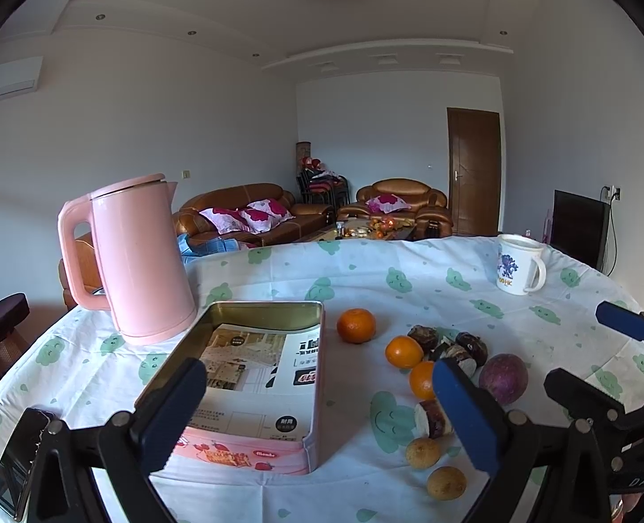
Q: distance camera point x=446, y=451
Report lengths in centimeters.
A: Around 16.2 centimeters.
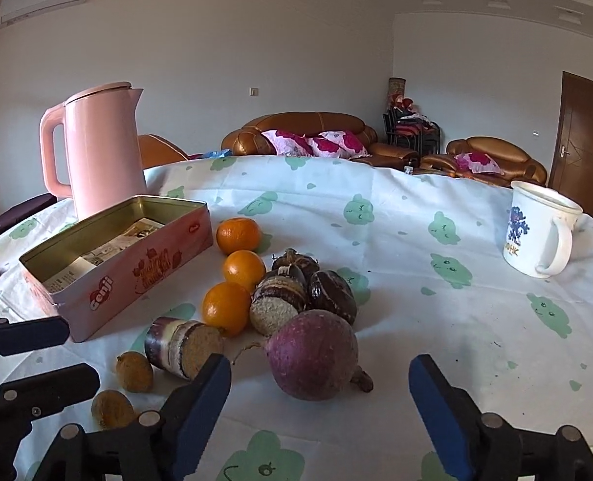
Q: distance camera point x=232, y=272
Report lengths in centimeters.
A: Around 24.0 centimeters.
